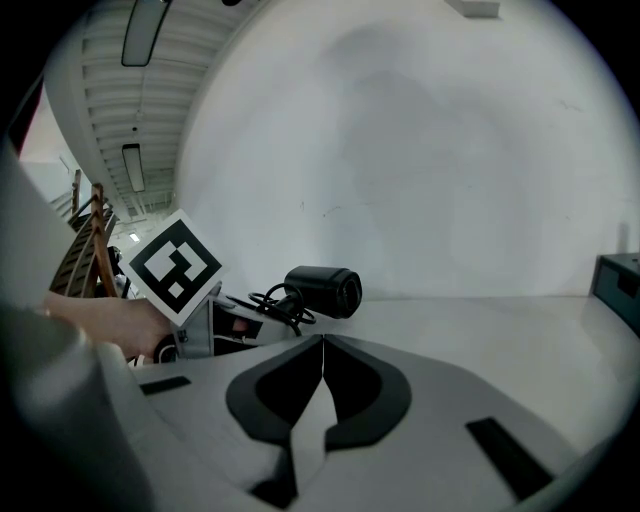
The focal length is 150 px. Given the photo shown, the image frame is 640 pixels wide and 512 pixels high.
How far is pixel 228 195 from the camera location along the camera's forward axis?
538 millimetres

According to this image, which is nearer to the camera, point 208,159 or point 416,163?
point 416,163

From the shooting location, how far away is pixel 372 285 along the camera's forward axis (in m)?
0.29

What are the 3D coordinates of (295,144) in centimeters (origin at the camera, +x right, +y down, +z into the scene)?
(-6.2, -26.3, 30.1)

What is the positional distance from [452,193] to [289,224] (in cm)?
34.4

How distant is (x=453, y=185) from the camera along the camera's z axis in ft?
0.55

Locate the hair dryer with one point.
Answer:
(322, 291)

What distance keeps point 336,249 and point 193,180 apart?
1.24 meters

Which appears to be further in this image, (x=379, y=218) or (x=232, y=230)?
(x=232, y=230)

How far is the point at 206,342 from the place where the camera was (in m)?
0.10

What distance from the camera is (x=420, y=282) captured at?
23.5cm

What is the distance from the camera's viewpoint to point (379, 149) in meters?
0.21

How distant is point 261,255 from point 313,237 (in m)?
0.24

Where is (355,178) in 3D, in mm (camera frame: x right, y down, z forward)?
(60, -143, 252)

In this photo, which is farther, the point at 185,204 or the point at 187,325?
the point at 185,204

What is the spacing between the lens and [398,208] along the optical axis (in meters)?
0.23

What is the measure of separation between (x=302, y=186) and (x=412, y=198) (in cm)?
22.9

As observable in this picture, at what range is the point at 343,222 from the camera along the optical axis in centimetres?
29.1
